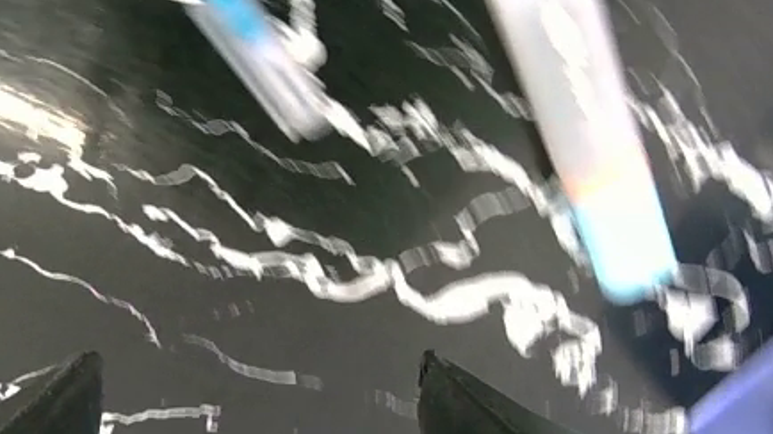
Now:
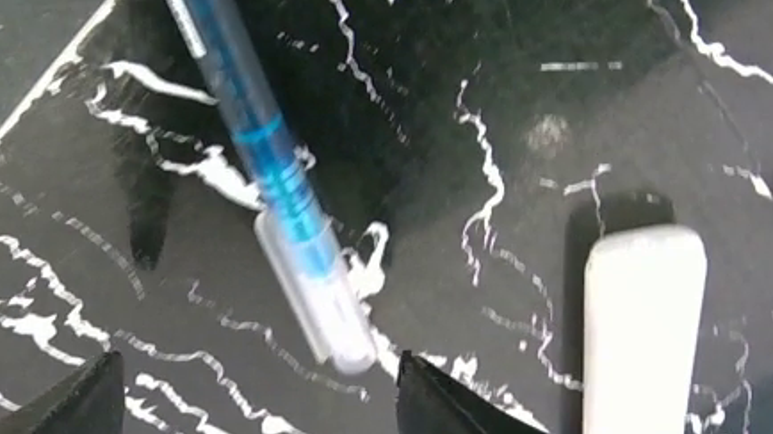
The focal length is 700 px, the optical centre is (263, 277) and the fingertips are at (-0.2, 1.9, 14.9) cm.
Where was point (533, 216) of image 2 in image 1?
out of view
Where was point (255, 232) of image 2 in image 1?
[200, 27]
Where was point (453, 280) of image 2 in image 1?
[375, 25]
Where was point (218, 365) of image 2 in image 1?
[209, 178]
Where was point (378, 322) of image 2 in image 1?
[332, 93]
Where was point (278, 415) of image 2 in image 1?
[275, 216]
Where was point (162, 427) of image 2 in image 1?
[184, 262]
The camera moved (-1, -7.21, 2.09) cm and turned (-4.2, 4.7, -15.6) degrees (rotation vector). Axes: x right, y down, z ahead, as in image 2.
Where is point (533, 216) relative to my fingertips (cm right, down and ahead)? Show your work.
Match in image 1: out of view, so can't triangulate
Depth by eye ≈ 14.8 cm
Right of the camera = (x - centre x) × depth / focal length = (533 - 263) × 14.8 / 700 = 5.7 cm
Down from the camera = (y - centre y) × depth / focal length = (216 - 277) × 14.8 / 700 = -1.3 cm
Offset = (right, down, depth) - fingertips = (5.7, -1.3, 14.8) - (-0.2, 1.9, 14.9) = (5.9, -3.2, -0.1) cm
Is that point where the fingertips would close? no
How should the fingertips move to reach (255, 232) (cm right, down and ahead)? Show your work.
Match in image 1: (200, 27)
Lens distortion: small
Corrected for the turn = (200, 27) rotated by (4.2, -4.7, 15.6) degrees = (219, -50)
Parallax in y = -50 - 232 = -282 px
Pixels from centre = -50 - 277 = -327 px
Depth = (focal length × move down - pixels from centre × move ahead) / parallax = (700 × (-7.21) - (-327) × 2.09) / (-282) = (-5047 - (-683.43)) / (-282) = -4363.57 / (-282) = 15.5 cm
Right of the camera = (x - centre x) × depth / focal length = (255 - 263) × 15.5 / 700 = -0.2 cm
Down from the camera = (y - centre y) × depth / focal length = (232 - 277) × 15.5 / 700 = -1.0 cm
Offset = (right, down, depth) - fingertips = (-0.2, -1.0, 15.5) - (-0.2, 1.9, 14.9) = (0.0, -2.9, 0.6) cm
Is that point where the fingertips would close? no
